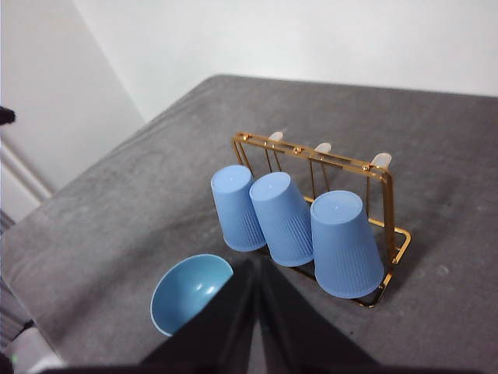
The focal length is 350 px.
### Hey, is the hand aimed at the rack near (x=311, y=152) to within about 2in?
no

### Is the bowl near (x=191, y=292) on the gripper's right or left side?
left

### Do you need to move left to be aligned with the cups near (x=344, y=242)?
no

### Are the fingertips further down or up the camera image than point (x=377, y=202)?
down

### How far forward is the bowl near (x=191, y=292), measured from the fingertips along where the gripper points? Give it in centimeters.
around 32.0cm

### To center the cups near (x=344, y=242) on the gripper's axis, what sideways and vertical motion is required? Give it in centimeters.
right by 9.3cm, down by 11.6cm

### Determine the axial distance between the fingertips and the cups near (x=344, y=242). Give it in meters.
around 0.217m

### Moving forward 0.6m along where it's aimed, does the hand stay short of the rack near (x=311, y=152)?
no

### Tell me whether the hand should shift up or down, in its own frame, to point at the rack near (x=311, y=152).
down

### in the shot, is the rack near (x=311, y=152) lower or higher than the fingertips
higher

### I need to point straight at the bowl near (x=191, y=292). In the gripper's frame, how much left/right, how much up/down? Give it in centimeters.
left by 9.4cm, down by 26.0cm

